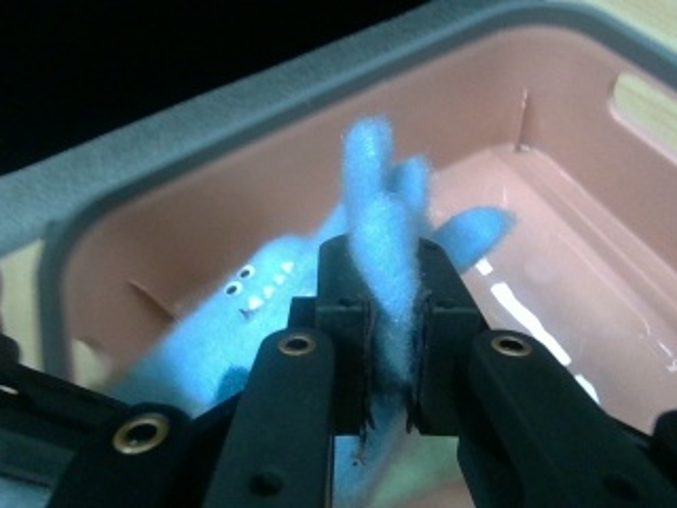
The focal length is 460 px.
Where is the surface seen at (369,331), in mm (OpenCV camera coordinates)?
(5, 13, 81)

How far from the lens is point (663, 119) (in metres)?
0.27

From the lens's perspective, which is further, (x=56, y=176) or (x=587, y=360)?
(x=56, y=176)

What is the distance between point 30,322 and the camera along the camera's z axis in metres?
0.28

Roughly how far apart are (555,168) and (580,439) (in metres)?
0.24

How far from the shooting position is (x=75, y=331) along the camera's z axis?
183 millimetres

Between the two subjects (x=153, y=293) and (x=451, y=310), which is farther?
(x=153, y=293)

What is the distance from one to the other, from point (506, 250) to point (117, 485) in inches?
9.00

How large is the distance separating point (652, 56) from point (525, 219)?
0.10 metres

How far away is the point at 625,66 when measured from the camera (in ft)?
0.65

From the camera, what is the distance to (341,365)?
78 mm

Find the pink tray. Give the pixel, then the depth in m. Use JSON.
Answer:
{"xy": [646, 263], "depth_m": 0.227}

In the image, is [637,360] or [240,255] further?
[240,255]

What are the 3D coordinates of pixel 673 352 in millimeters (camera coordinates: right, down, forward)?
(148, 43, 204)

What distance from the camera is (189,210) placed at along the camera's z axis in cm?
22.4

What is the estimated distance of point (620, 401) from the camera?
198 mm

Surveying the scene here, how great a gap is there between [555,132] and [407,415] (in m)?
0.22

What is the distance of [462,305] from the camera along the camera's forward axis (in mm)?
77
